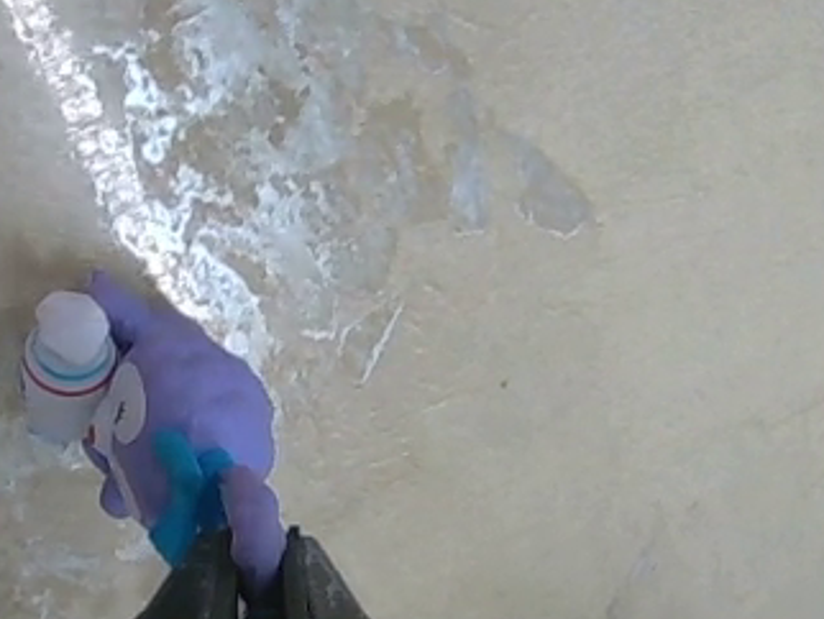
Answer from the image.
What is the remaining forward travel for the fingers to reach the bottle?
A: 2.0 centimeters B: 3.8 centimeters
B
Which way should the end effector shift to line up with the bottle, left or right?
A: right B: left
B
